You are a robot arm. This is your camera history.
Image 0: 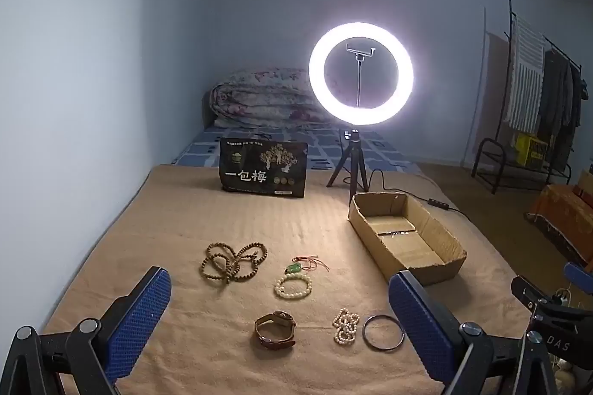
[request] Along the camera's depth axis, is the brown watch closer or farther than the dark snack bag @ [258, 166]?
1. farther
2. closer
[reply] 2.
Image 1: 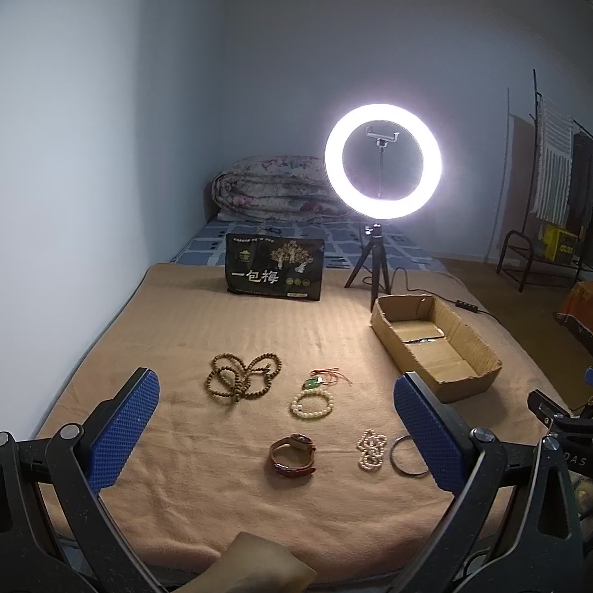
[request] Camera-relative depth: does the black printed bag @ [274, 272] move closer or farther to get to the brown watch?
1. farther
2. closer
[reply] 2.
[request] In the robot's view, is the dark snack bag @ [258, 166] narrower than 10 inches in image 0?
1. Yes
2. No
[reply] 1.
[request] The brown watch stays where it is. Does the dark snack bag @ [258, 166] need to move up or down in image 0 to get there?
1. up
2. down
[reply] 2.
